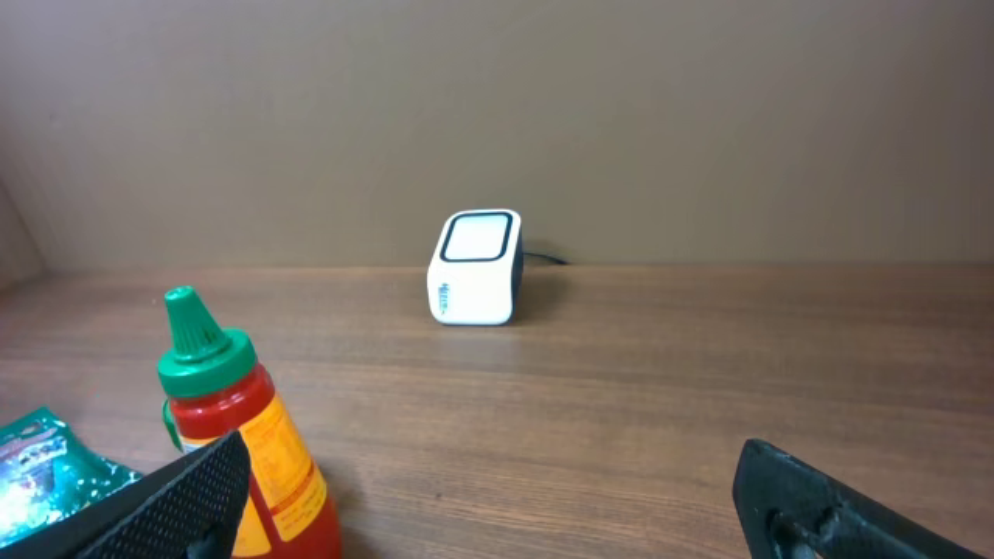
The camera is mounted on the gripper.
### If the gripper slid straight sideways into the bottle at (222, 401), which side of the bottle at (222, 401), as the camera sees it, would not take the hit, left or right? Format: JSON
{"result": "left"}

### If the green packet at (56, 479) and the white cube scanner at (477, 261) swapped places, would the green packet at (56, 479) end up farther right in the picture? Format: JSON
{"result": "yes"}

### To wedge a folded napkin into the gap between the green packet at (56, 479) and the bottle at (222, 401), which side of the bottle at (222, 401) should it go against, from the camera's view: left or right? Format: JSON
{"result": "left"}

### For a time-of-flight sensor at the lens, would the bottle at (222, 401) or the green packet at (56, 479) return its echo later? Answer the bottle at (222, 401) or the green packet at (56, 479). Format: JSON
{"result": "the green packet"}

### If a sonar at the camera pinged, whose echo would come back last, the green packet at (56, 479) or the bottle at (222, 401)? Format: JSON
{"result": "the green packet"}

